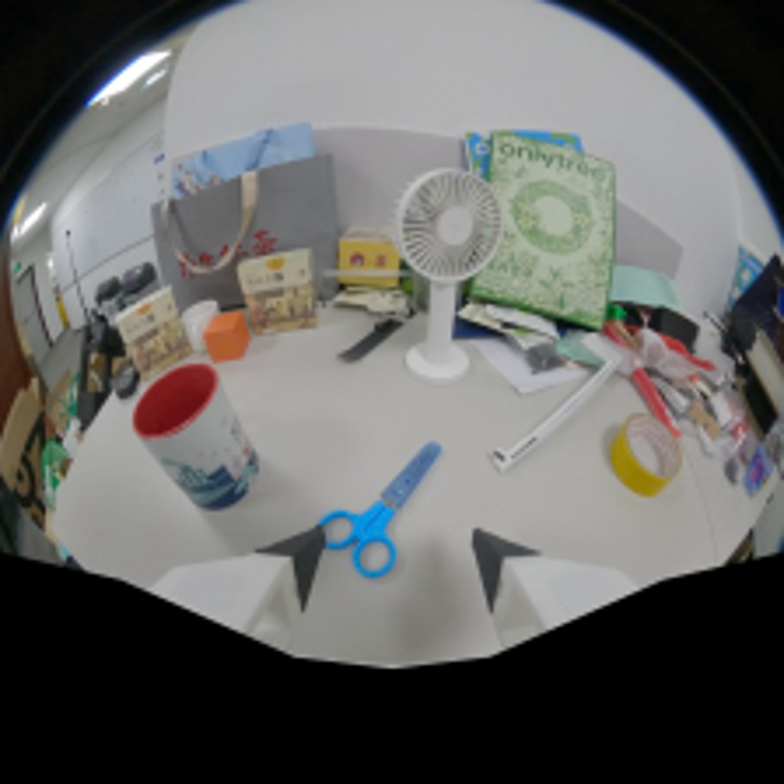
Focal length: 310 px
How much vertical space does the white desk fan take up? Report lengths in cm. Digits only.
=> 20.4
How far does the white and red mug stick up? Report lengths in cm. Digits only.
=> 9.3
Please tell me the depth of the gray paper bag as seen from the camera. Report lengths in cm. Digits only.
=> 34.0
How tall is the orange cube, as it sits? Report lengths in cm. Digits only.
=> 4.8
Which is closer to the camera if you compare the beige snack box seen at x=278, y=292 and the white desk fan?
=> white desk fan
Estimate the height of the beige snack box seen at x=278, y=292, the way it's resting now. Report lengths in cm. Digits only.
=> 10.6
